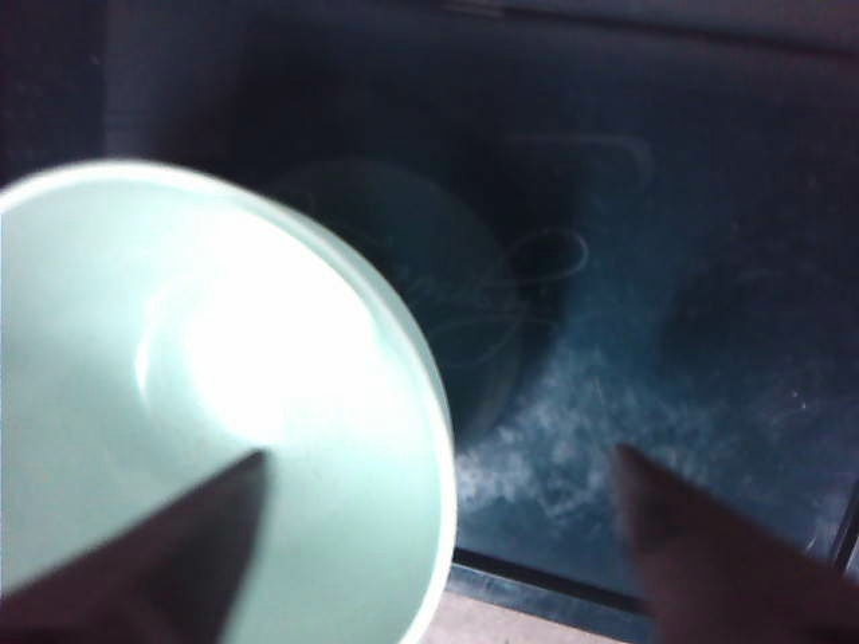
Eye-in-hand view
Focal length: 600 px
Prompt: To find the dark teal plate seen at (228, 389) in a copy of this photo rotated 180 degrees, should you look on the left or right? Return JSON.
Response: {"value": "right"}

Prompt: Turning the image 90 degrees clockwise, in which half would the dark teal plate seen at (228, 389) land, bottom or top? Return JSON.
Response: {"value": "top"}

